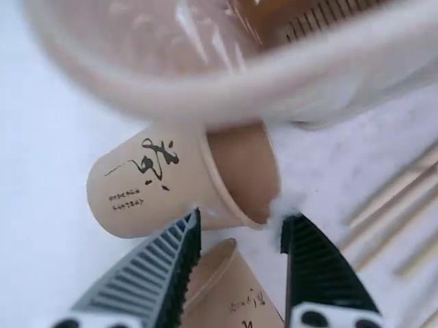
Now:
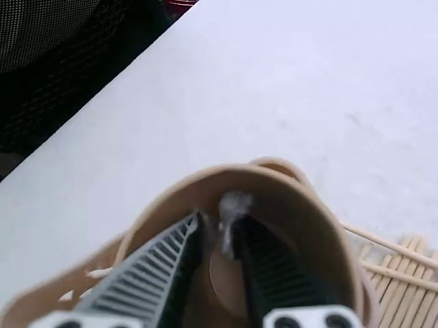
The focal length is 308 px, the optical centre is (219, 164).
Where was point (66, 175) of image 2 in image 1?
out of view
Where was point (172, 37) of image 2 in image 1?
out of view
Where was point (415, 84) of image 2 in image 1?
out of view
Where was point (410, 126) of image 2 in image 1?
out of view
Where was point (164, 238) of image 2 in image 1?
on the gripper
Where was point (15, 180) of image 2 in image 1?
out of view
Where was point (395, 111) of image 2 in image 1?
out of view
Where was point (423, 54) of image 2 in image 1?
out of view
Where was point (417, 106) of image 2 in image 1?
out of view
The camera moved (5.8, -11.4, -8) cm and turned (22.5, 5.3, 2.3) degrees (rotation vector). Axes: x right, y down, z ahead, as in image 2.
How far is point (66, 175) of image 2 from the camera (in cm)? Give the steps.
Match in image 1: out of view, so can't triangulate
Depth: about 33.7 cm
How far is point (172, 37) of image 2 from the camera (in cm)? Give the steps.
Match in image 1: out of view, so can't triangulate
Depth: about 35.9 cm
